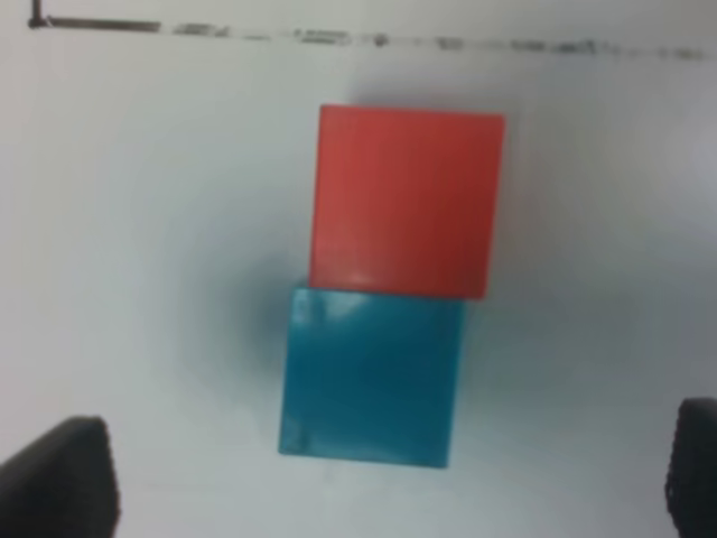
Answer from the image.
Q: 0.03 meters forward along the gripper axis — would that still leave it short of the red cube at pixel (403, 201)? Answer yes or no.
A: yes
